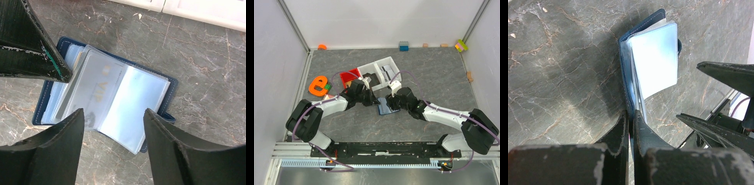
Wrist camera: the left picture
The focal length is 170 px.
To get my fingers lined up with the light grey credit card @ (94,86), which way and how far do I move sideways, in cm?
left: 2.2 centimetres
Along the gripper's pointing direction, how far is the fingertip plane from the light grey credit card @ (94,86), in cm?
4.0 centimetres
